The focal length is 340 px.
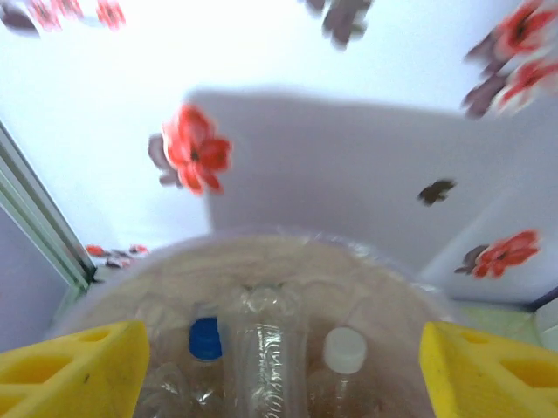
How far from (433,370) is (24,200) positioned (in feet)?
1.498

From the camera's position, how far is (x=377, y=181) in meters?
0.370

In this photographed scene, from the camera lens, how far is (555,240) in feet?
1.404

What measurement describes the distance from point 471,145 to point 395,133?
77 mm

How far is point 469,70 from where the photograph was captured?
0.271 metres

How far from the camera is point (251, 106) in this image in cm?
30.8

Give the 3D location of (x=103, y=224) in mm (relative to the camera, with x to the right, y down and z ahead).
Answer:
(-235, 21, 457)

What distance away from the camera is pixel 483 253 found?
0.458m

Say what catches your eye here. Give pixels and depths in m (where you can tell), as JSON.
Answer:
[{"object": "blue cap", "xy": [205, 339], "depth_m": 0.261}, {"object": "bin", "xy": [288, 253]}, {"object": "white cap", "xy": [345, 350]}, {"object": "clear bottle", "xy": [266, 358]}]

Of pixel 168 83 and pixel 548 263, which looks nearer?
pixel 168 83

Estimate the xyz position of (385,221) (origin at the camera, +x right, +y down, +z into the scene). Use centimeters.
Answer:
(13.0, 1.5, 41.8)

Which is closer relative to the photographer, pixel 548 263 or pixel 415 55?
pixel 415 55

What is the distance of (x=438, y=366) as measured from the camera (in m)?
0.078

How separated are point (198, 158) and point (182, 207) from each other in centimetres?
8.8

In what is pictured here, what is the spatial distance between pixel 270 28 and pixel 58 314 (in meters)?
0.500

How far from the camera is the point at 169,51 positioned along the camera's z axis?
0.273 meters

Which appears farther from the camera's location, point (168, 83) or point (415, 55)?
point (168, 83)

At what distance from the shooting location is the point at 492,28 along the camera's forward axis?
24.7 centimetres
